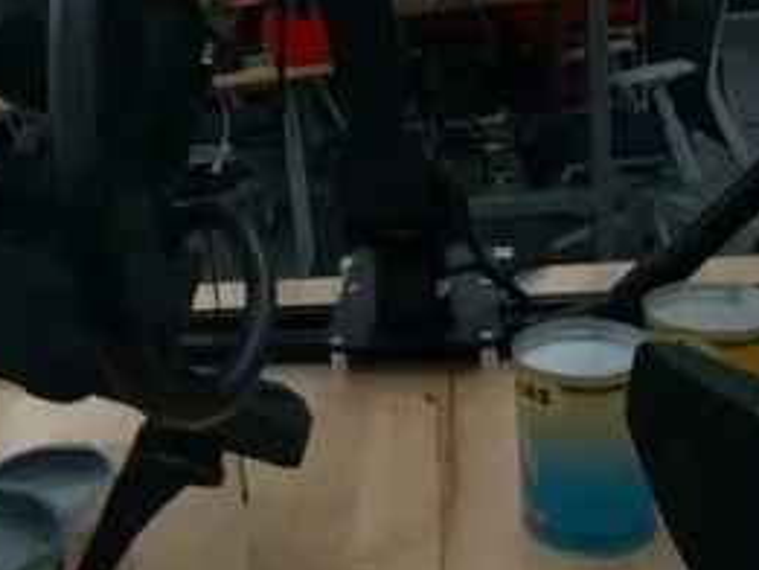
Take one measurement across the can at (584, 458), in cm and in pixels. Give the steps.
Actual size ≈ 11.5 cm
Edges: (577, 320), (589, 555)
Size in the image = √((589 − 577)² + (555 − 320)²) = 235 px
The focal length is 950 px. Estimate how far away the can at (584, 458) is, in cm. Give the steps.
Distance from the camera = focal length × actual size ÷ size in the image = 950 × 11.5 ÷ 235 = 46.5 cm
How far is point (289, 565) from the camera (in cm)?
48.8
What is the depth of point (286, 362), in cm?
72.2
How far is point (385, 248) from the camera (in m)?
0.696
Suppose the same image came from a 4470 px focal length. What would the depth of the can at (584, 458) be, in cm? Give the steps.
Distance from the camera = focal length × actual size ÷ size in the image = 4470 × 11.5 ÷ 235 = 218.7 cm
